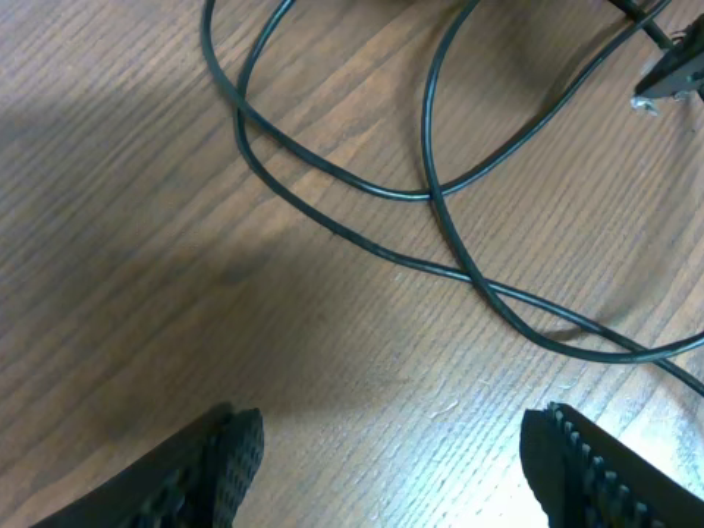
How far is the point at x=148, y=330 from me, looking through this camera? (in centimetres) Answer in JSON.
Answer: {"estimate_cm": 21.7}
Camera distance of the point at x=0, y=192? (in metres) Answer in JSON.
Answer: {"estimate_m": 0.234}
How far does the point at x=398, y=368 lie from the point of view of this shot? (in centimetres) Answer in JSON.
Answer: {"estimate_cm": 20.9}
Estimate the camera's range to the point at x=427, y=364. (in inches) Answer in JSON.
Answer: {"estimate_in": 8.2}
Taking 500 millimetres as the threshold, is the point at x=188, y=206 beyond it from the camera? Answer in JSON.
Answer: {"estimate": false}
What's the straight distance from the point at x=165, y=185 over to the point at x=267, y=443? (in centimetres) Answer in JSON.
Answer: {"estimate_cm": 12.7}
